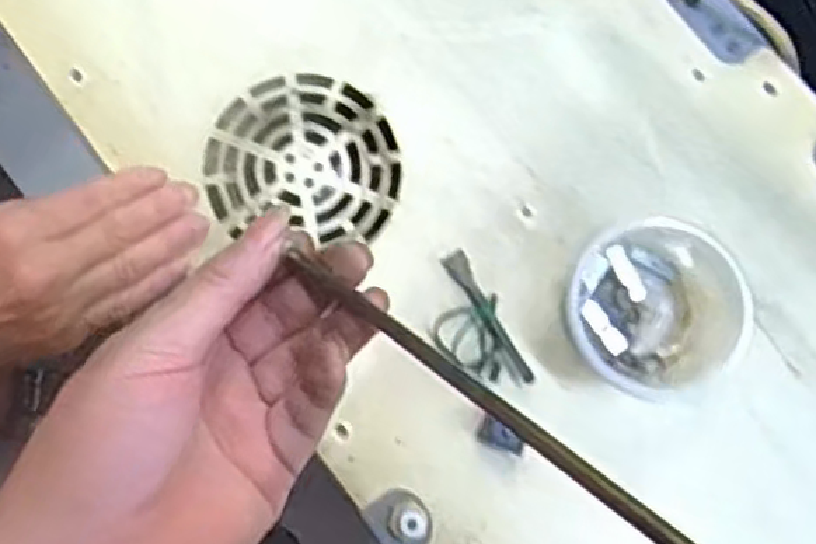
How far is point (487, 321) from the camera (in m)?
0.43
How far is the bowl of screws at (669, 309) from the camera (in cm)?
42.0
